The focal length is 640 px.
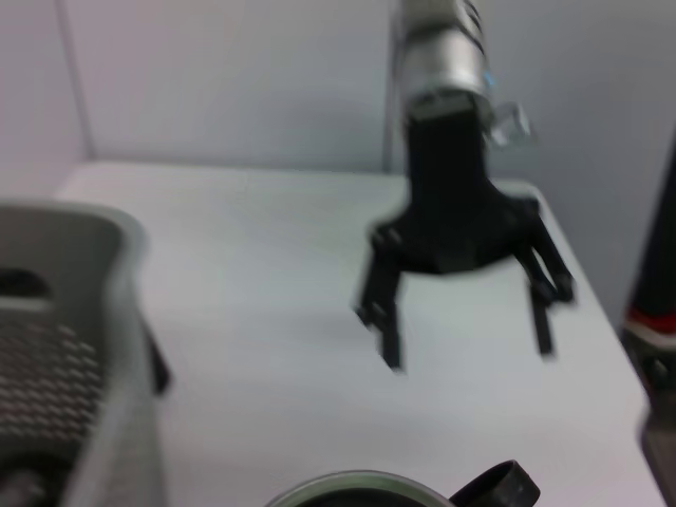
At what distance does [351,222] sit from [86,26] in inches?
15.63

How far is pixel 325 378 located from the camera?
0.490 meters

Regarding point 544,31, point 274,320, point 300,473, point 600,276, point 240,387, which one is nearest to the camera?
point 300,473

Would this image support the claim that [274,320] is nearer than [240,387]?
No

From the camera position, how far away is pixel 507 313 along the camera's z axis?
1.862ft

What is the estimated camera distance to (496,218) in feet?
1.154

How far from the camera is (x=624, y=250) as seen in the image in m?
0.917

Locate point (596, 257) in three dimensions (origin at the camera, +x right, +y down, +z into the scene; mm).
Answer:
(377, -1, 923)

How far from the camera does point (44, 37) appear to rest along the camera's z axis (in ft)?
2.489

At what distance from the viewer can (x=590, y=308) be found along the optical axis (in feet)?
1.890

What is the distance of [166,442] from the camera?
17.15 inches

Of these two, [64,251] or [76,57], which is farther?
[76,57]

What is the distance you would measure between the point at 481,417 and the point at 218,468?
0.613ft

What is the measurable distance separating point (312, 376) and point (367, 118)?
0.429 m

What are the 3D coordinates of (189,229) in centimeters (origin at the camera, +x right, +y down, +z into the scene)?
(-14.8, -3.0, 67.4)

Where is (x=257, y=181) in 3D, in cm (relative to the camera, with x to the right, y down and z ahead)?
(-8.9, -9.3, 77.5)

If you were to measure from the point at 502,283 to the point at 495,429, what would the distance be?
0.186m

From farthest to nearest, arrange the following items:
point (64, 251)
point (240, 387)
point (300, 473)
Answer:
point (240, 387) > point (300, 473) > point (64, 251)

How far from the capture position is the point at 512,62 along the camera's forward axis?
0.781 meters

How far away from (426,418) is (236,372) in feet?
0.482

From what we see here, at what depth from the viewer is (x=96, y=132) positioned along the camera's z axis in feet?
2.754

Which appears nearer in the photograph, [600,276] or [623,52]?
[623,52]

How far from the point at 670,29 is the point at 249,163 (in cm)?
53.3
